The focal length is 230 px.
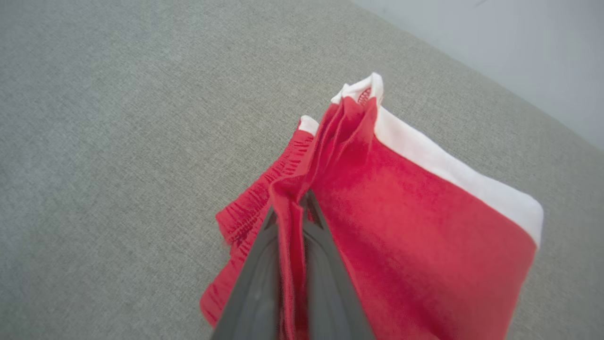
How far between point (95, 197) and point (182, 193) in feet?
0.199

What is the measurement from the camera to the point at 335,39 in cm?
21.6

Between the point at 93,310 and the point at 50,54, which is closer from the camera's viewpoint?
the point at 93,310

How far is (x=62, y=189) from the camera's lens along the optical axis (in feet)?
0.509

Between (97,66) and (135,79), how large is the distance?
3.9cm

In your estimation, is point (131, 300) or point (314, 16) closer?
point (131, 300)

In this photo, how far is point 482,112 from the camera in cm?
20.2

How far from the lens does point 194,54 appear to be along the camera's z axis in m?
0.194

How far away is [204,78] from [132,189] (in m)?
0.102

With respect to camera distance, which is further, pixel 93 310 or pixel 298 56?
pixel 298 56

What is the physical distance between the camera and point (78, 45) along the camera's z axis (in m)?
0.193

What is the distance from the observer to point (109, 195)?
0.154 meters

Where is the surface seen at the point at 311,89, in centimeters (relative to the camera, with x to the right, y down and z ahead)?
(0.7, -8.1, 18.9)

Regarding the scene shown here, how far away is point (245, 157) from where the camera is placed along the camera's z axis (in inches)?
6.51

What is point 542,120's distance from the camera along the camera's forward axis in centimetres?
20.9

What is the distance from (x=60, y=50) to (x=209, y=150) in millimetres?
176

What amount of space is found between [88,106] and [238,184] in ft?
0.449

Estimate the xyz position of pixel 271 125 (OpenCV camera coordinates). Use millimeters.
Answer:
(-23, -47, 174)

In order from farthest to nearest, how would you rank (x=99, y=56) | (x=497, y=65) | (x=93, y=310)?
(x=497, y=65)
(x=99, y=56)
(x=93, y=310)

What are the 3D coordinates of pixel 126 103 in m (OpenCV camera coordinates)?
(-0.136, -0.066, 0.175)

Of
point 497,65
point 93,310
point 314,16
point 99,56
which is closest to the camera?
point 93,310

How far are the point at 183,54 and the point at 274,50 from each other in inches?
3.05

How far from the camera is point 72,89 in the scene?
0.582 ft
